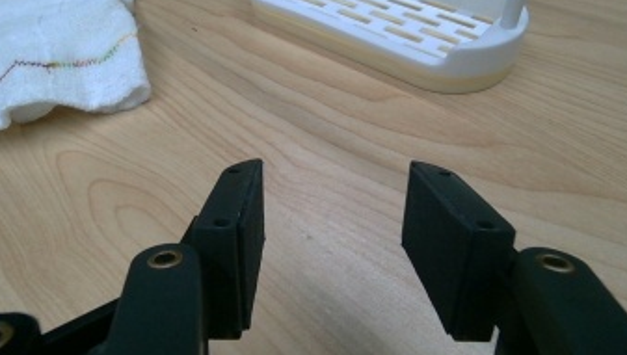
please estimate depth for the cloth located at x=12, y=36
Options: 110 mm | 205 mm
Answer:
205 mm
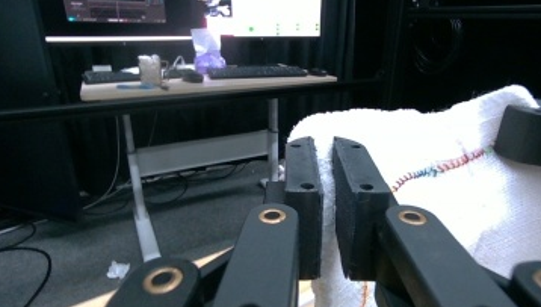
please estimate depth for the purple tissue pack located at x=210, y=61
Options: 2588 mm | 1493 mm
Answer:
1493 mm
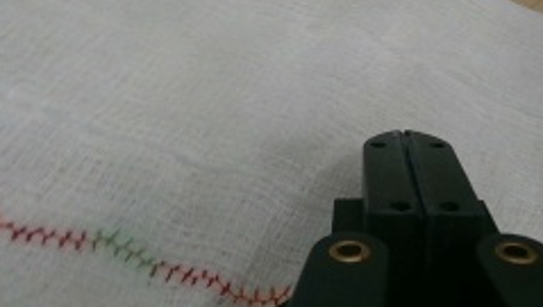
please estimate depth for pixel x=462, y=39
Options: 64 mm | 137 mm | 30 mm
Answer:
137 mm
